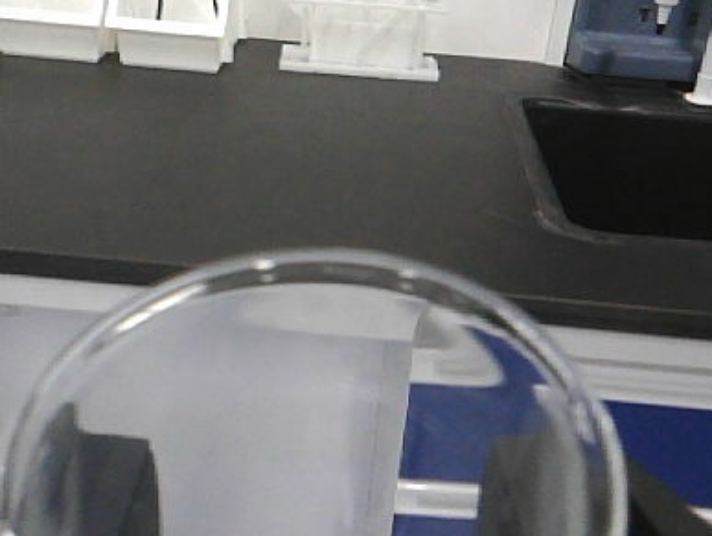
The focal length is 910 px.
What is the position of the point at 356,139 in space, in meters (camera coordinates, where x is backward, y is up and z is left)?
(-1.021, 0.145, 0.000)

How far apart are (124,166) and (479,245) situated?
359mm

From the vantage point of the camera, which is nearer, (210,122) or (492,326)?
(492,326)

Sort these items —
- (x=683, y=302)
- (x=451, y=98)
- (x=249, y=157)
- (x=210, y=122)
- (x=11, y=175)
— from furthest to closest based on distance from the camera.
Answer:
(x=451, y=98) → (x=210, y=122) → (x=249, y=157) → (x=11, y=175) → (x=683, y=302)

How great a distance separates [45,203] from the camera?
808 millimetres

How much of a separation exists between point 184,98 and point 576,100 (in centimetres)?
51.1

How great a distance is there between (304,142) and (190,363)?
2.911 feet

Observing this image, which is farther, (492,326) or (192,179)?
(192,179)

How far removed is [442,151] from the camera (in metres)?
1.01

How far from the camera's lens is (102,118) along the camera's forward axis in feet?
3.32

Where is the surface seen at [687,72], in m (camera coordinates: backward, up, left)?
(-1.275, 0.268, -0.452)

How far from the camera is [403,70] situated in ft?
4.12

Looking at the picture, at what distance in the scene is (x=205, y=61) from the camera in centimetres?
119.3

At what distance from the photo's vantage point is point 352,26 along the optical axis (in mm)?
1238

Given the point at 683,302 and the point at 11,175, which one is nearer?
the point at 683,302

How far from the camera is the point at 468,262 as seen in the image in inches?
30.44

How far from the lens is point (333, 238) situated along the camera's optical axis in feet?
2.55

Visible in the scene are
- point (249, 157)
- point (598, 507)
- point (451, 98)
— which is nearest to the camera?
point (598, 507)

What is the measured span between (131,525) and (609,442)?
5.5 centimetres

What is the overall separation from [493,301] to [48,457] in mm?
54

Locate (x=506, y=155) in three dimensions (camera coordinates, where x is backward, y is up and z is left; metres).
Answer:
(-1.012, 0.124, -0.165)

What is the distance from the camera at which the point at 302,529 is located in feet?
3.62

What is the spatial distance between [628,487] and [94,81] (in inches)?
43.91
